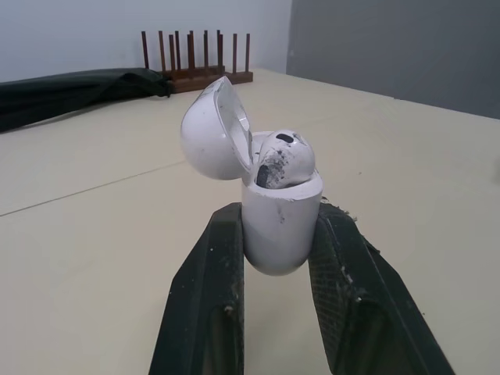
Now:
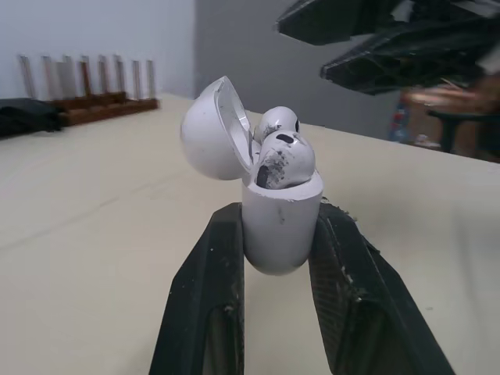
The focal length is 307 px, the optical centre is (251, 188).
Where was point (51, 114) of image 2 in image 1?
[162, 81]
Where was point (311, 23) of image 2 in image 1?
out of view
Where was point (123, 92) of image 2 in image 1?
[221, 65]
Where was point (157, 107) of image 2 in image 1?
[250, 80]
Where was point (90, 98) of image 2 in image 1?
[193, 69]
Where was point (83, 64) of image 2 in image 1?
[190, 37]
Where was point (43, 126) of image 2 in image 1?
[156, 91]
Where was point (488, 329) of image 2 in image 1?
out of view
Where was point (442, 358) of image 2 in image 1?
on the gripper
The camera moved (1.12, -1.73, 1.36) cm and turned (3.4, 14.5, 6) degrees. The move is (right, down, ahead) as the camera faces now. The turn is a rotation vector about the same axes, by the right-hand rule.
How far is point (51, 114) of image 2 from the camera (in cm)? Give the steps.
Match in image 1: (162, 81)
Lens distortion: small
With the camera's turn undone = (162, 81) rotated by (-3.4, -14.5, -6) degrees = (60, 105)
Parallax in x = 60 - 51 = 9 px, too small to triangulate
Depth by eye: about 49.2 cm
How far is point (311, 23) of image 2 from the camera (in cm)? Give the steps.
Match in image 1: out of view, so can't triangulate
Depth by eye: about 15.1 cm
